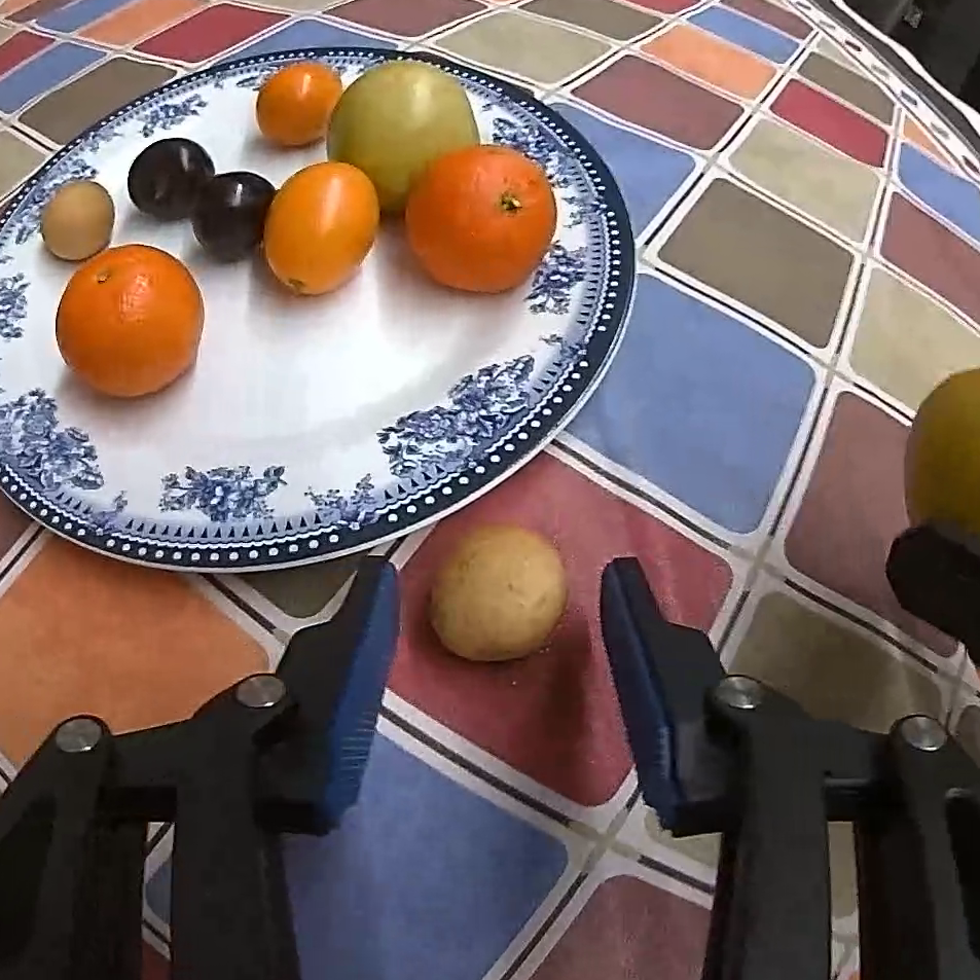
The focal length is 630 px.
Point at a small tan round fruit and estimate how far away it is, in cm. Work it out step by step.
Location: (503, 589)
Opposite edges: (431, 593), (566, 593)
Apparent span = 566 - 431 = 135 px
Real span ~ 2.6 cm
Distance from the camera = focal length * real span / apparent span = 630 * 2.6 / 135 = 12.1 cm
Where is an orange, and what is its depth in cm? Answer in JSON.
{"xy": [132, 312], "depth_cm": 12.9}
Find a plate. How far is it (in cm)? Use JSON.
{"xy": [337, 423], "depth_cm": 14.8}
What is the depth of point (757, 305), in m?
0.19
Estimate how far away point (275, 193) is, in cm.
16.6
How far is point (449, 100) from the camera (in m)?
0.17
